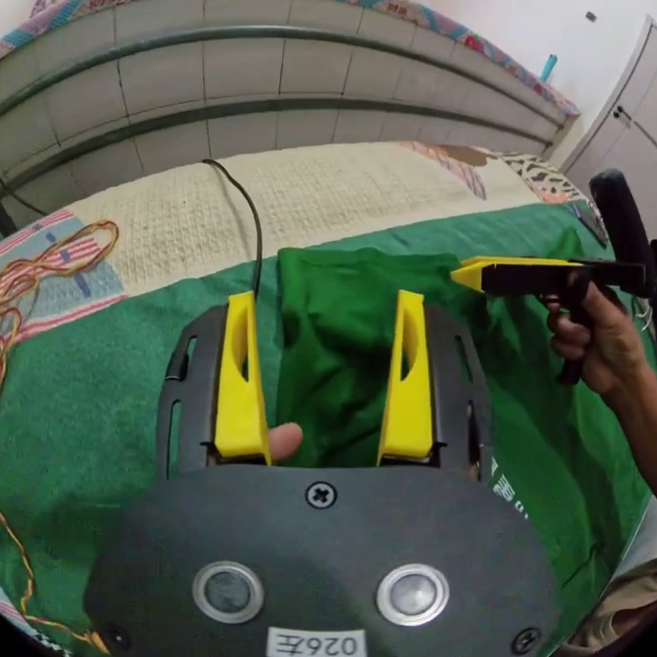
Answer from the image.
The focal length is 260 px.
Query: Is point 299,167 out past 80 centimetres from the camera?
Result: no
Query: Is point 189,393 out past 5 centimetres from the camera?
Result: yes
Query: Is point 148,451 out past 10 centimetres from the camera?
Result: yes
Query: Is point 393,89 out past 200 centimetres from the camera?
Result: no
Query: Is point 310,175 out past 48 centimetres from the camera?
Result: no
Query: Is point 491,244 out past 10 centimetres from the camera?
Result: yes
